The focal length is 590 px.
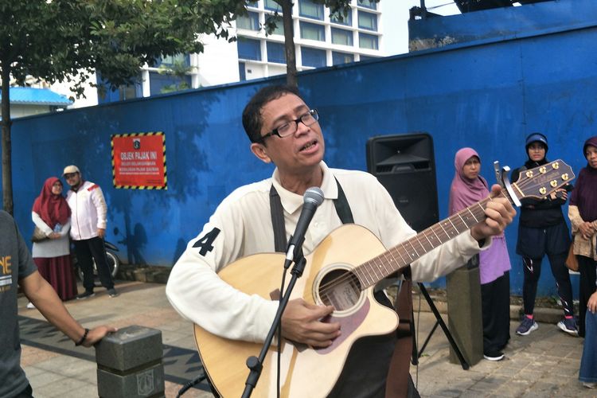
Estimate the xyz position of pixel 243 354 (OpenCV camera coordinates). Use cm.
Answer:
(-22, 61, 234)

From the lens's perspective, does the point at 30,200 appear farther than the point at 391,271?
Yes

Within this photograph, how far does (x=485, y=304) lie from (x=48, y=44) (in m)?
7.80

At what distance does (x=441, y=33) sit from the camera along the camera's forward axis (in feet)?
32.2

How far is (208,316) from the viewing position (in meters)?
2.35

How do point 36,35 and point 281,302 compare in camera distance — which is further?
point 36,35

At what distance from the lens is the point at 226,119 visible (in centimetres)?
936

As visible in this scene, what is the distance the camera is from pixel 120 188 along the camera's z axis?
429 inches

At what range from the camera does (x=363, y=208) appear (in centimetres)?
253

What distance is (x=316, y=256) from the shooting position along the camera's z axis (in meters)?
2.42

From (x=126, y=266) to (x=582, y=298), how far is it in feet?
25.2

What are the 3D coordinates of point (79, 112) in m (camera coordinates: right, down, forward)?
(-4.23, -1.67, 11.45)

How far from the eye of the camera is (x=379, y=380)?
229 cm

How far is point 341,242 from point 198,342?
0.70 meters

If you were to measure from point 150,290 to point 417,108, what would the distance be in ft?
16.8

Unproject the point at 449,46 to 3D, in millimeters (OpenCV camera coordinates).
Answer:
(1768, -1786, 6945)

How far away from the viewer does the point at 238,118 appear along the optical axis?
9.23m

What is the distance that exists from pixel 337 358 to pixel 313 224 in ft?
1.85

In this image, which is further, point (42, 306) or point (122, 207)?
point (122, 207)

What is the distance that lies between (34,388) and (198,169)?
16.1ft

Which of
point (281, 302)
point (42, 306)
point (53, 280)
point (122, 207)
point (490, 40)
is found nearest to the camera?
point (281, 302)

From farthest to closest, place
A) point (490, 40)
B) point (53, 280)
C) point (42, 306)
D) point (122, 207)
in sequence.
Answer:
point (122, 207)
point (53, 280)
point (490, 40)
point (42, 306)

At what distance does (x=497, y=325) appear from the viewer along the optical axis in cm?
550
